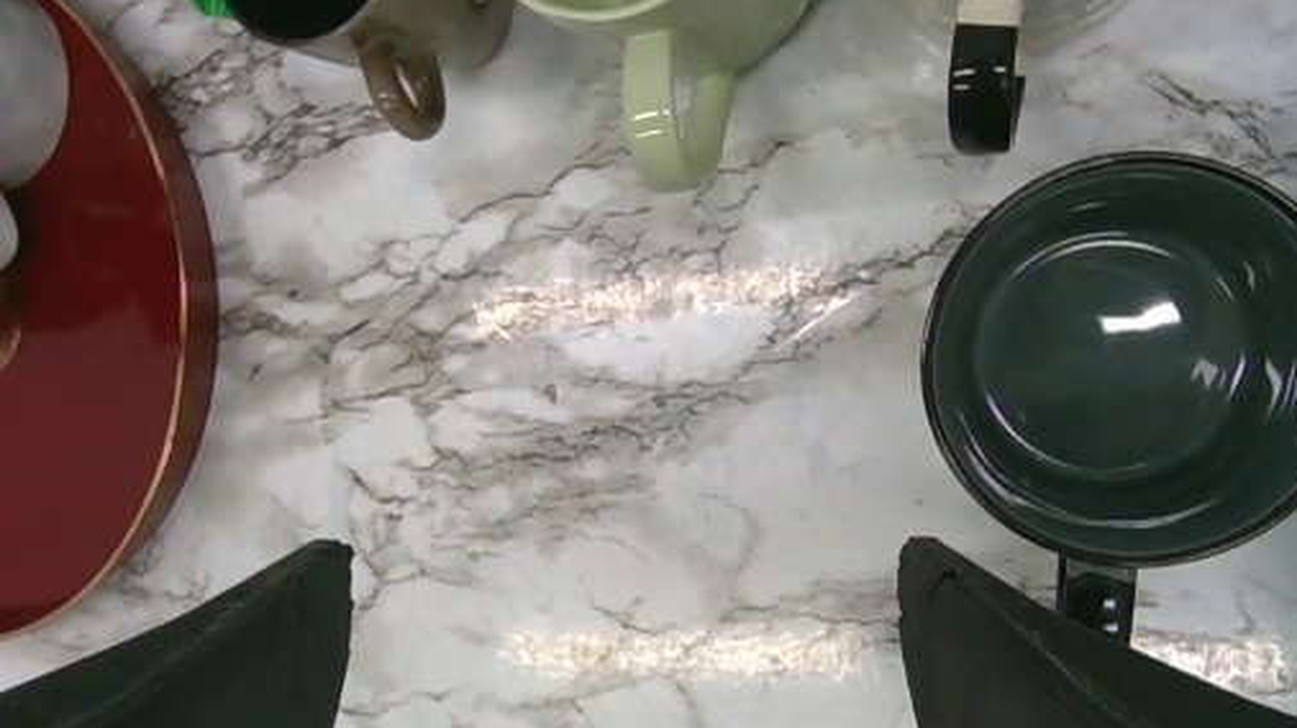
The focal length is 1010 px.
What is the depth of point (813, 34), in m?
0.320
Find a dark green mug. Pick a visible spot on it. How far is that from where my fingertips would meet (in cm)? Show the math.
Where the fingertips would meet: pixel (621, 564), depth ≈ 14.9 cm
Dark green mug: pixel (1149, 329), depth ≈ 28.7 cm
Forward = object depth - fingertip depth = 28.7 - 14.9 = 13.8 cm
Right of the fingertips ≈ 14.6 cm
Down from the fingertips ≈ -4.9 cm
Distance = √(forward² + right² + down²) = √(13.8² + 14.6² + (-4.9)²) = 20.7 cm
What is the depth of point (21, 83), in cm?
40.1
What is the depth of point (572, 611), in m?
0.369
